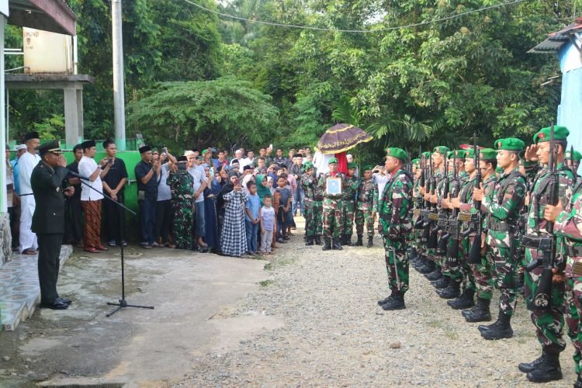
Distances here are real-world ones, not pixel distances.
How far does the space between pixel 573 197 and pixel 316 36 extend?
55.1ft

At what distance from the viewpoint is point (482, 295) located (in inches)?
272

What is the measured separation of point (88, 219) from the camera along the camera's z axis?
400 inches

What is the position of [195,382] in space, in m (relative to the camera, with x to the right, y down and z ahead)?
(-0.76, 1.50, 5.09)

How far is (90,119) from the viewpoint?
2081 cm

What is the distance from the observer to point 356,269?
1055 cm

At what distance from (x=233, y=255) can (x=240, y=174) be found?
64.2 inches

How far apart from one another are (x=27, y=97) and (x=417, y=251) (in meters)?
13.5

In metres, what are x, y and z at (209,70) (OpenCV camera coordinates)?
(-3.18, -4.85, 25.09)

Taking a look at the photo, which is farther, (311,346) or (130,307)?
(130,307)

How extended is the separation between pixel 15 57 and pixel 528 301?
1552 cm

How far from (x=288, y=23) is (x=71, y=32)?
53.6ft

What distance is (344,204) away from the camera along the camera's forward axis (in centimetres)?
1301

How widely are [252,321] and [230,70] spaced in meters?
22.8

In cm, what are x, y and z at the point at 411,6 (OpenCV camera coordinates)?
(352, -547, 1869)

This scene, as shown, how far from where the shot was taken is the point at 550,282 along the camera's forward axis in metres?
4.86

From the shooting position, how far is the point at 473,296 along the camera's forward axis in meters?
7.91

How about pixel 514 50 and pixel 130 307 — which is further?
pixel 514 50

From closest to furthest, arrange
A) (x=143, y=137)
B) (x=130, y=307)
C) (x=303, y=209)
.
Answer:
(x=130, y=307) → (x=303, y=209) → (x=143, y=137)

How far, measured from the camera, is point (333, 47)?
67.9 ft

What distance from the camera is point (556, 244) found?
4.88m

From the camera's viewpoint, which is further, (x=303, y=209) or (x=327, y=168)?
(x=303, y=209)

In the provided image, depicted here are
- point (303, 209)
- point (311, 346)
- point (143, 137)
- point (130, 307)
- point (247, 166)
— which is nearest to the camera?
point (311, 346)
